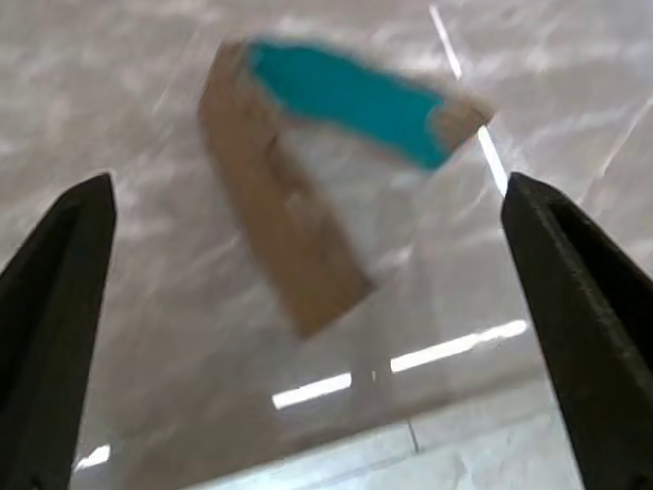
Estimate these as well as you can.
Q: Which is the more faraway one, the spot at pixel 424,59 or the spot at pixel 108,430?
A: spot at pixel 424,59
Q: what is distance of the spot at pixel 137,89 to the camera
Answer in millimetres. A rough figure will do.
A: 208
Q: So how far is the spot at pixel 327,172 from the spot at pixel 108,430, in millimetres? A rough figure will do.
A: 92
Q: Measure how far the spot at pixel 206,443 and the spot at pixel 424,59 are from each other. Answer in millimetres. A rough figure will do.
A: 130
Q: Let me know the depth of the spot at pixel 383,201. Answer in millimetres. A rough figure will do.
A: 211
